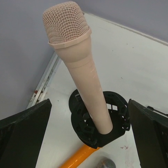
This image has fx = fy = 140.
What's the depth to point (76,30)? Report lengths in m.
Looks like 0.134m.

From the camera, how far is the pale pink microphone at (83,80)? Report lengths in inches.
Estimated at 6.8in.

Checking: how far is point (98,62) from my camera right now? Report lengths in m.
I'd estimate 0.501m.

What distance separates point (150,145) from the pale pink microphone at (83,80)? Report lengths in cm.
Just about 10.7cm.

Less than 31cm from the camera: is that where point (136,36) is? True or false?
false

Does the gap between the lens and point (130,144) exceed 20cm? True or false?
true

